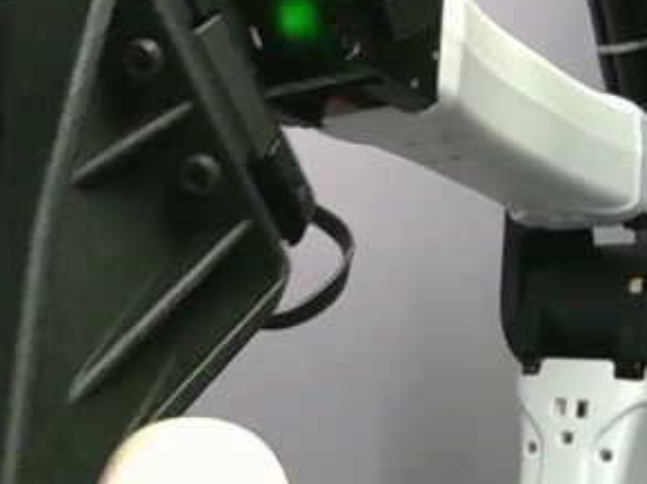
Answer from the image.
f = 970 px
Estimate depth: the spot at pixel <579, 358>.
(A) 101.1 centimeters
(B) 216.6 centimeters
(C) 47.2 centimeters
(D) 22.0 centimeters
(C)

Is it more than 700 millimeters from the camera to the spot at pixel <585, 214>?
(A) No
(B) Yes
(A)

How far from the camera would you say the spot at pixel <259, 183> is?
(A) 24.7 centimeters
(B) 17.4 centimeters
(B)

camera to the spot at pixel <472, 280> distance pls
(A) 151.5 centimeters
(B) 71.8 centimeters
(B)

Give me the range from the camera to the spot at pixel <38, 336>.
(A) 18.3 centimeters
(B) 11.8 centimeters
(B)

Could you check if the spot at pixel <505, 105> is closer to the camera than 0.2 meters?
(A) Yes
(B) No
(B)

